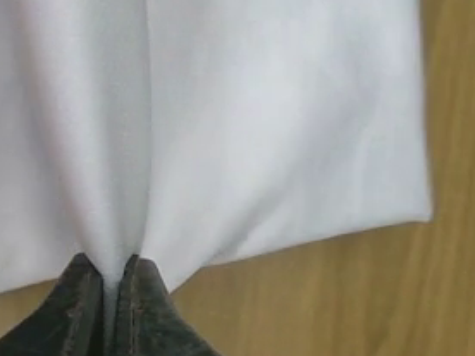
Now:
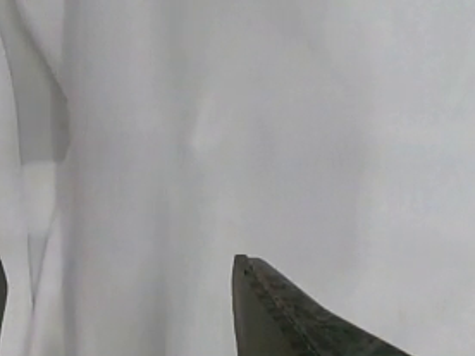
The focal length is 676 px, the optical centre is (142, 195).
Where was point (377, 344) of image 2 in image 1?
on the gripper
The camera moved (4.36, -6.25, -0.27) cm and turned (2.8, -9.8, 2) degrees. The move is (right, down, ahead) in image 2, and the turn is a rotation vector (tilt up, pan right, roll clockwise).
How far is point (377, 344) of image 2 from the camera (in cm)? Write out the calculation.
Match in image 1: it moves with the camera, so can't triangulate
Depth ≈ 9.3 cm
